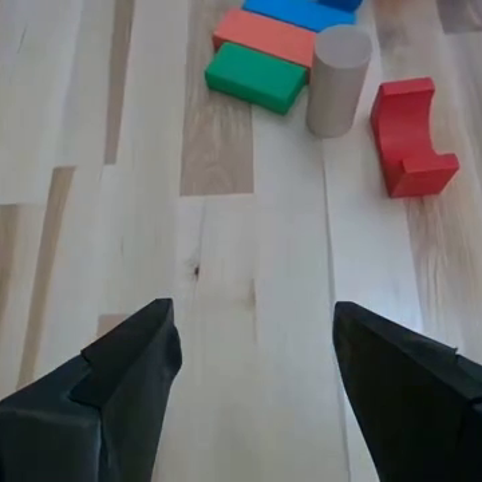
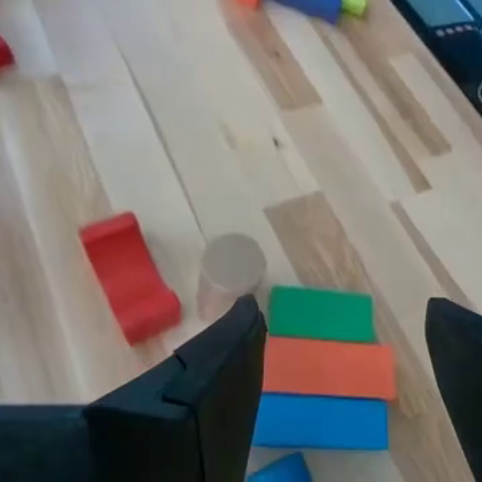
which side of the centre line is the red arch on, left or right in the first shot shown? right
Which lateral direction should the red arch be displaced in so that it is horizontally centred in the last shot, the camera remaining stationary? right
